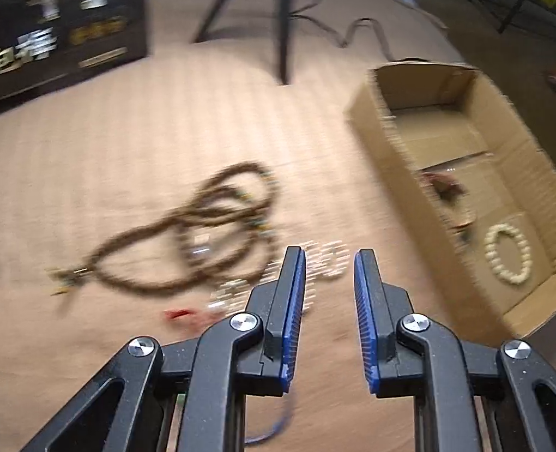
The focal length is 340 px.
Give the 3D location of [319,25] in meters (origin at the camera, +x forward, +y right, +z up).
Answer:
(0.390, 0.049, 0.266)

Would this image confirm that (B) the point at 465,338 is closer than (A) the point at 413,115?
Yes

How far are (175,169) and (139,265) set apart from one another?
85 millimetres

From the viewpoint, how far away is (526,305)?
242 millimetres

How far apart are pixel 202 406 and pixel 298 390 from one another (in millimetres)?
177

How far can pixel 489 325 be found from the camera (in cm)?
19.6

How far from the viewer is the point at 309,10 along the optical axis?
0.405 meters

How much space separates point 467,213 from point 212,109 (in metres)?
0.258

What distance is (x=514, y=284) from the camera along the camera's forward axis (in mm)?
260

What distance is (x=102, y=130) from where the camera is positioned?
0.271 m

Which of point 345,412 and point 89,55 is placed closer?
point 345,412

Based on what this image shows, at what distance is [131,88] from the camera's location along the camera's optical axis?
0.296 meters

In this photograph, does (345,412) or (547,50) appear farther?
(547,50)

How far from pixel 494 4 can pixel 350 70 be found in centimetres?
199.2

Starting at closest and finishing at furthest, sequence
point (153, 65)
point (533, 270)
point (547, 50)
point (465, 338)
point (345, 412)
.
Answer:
point (345, 412) < point (465, 338) < point (533, 270) < point (153, 65) < point (547, 50)

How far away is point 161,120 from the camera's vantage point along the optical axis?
28.6 centimetres

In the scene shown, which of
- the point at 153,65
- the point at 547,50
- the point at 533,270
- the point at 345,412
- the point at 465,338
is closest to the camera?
the point at 345,412

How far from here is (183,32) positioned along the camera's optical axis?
1.128 feet

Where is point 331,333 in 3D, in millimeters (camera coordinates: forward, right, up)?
(231, 36, -78)

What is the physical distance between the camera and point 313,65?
1.156ft

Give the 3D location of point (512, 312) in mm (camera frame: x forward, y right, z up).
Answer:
(246, 207, -89)

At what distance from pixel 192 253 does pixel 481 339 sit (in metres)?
0.225

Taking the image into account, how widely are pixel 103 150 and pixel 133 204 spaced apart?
0.064 m
